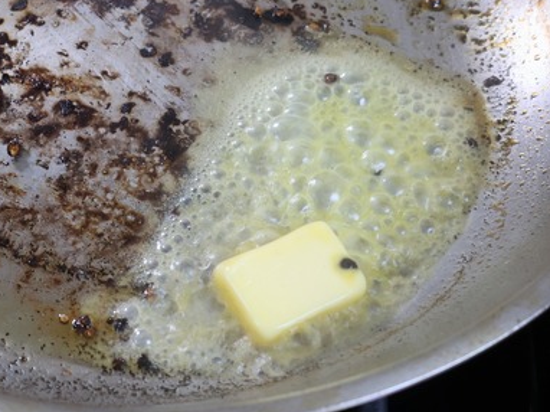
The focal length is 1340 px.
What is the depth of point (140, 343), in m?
0.366
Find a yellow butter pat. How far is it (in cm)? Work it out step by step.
Location: (288, 281)
Endpoints: (225, 303), (353, 261)
Apparent size = sqrt((353 - 225)^2 + (303 - 261)^2) = 135 px
Real size ≈ 3.6 cm
Distance from the camera = focal length * real size / apparent size = 1340 * 3.6 / 135 = 35.7 cm
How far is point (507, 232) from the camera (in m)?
0.376
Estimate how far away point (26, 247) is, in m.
0.385
